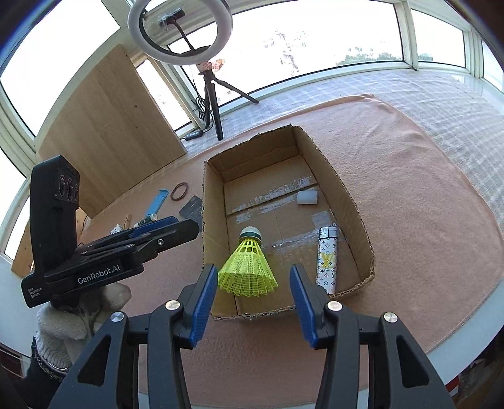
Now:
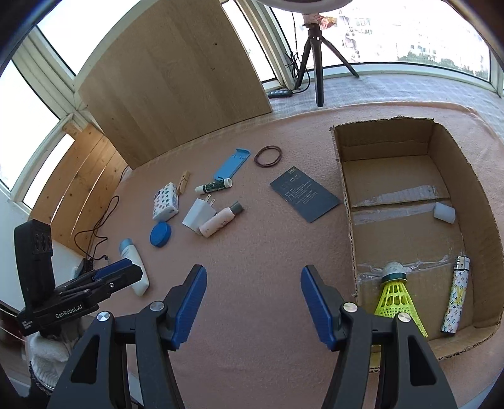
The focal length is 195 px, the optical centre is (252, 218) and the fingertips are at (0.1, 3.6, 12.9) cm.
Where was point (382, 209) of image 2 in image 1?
[253, 209]
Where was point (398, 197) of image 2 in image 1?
[268, 196]
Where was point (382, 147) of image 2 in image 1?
[253, 162]
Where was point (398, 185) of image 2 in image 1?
[269, 187]
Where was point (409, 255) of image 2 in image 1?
[273, 239]
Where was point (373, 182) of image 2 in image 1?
[247, 191]
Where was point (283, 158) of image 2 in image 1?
[188, 190]
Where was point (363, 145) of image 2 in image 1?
[236, 166]
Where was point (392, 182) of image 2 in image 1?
[263, 186]
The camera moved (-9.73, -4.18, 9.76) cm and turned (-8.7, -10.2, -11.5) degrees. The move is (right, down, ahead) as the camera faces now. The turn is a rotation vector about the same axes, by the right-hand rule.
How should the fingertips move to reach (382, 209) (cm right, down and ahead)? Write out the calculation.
Same point in image 1: (253, 209)
Lens distortion: too large to triangulate
Depth ≈ 19.7 cm
Right of the camera ≈ 15.7 cm
Down from the camera ≈ -1.1 cm
From the fingertips = (right, down, depth) - fingertips = (15.7, -1.1, 19.7) - (0.1, 3.6, 12.9) = (15.6, -4.7, 6.8) cm
Between the fingers? no
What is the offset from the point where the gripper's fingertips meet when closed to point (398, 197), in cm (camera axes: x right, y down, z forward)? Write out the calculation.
Same point in image 1: (268, 196)
Lens distortion: too large to triangulate
Depth ≈ 19.1 cm
Right of the camera ≈ 18.1 cm
Down from the camera ≈ -2.6 cm
From the fingertips = (right, down, depth) - fingertips = (18.1, -2.6, 19.1) - (0.1, 3.6, 12.9) = (18.0, -6.2, 6.2) cm
Between the fingers? no
